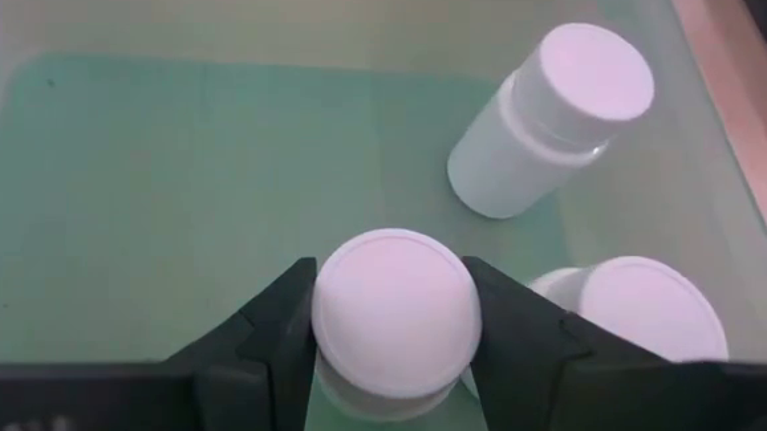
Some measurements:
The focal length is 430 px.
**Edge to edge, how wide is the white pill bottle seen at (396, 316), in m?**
0.033 meters

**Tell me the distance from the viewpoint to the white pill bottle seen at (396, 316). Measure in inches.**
Roughly 3.4 inches.

